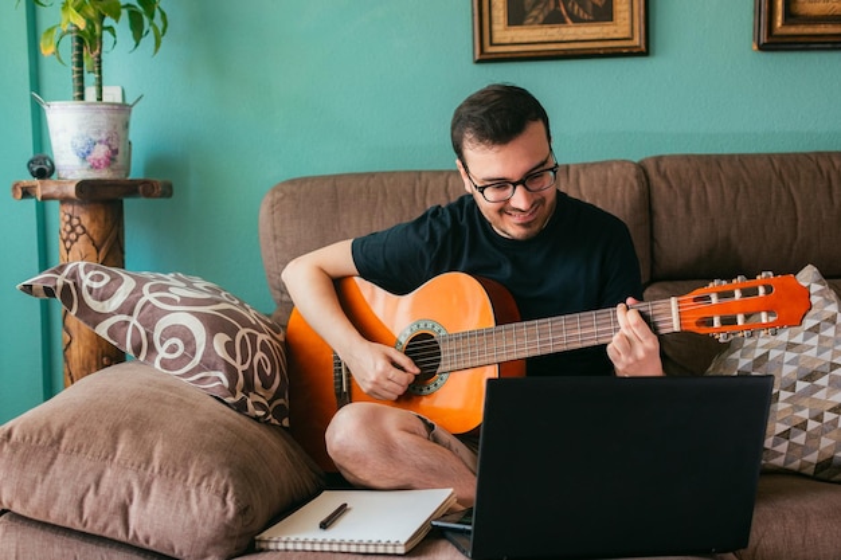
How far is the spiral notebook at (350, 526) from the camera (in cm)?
150.7
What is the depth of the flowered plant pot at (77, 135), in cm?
235.4
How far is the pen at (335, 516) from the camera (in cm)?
152.8
